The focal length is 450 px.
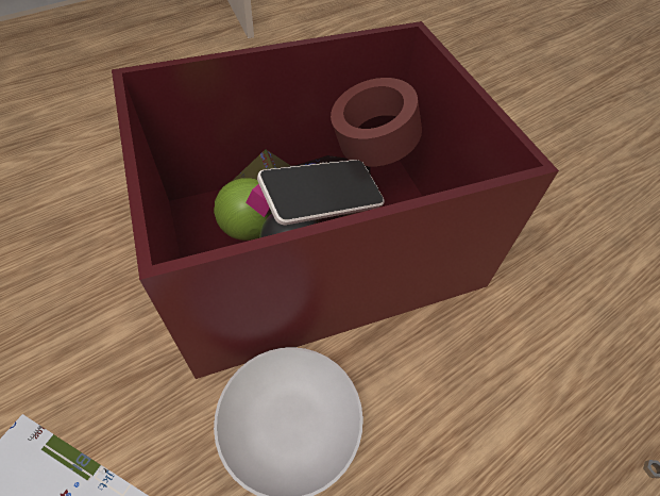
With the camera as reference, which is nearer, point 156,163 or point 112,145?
point 156,163

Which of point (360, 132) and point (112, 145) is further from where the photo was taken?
point (112, 145)

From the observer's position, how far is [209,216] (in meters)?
0.672

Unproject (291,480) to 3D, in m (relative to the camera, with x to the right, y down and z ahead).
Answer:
(-0.039, 0.236, 0.459)

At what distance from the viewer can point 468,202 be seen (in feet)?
1.420

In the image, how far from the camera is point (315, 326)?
0.530 meters

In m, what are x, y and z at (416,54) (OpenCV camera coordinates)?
(0.119, -0.268, 0.623)

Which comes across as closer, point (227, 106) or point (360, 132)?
point (360, 132)

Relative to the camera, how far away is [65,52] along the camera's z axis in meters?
0.915

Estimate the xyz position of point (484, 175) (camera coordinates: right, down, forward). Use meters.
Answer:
(0.187, -0.088, 0.545)

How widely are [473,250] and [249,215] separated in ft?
0.855

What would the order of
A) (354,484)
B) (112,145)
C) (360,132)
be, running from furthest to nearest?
(112,145) → (360,132) → (354,484)

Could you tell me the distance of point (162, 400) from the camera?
0.514 m

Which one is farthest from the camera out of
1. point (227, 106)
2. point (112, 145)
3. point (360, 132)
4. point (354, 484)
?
point (112, 145)

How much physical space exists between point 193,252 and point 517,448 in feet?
1.548

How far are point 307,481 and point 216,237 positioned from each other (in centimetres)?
34.7

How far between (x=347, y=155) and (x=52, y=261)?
0.429m

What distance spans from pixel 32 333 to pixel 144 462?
0.224 metres

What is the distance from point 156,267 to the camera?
1.180ft

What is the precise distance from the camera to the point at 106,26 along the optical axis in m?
0.981

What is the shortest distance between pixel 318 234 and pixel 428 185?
1.141ft

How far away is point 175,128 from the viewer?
0.592 metres

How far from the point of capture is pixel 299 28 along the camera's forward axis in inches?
39.63
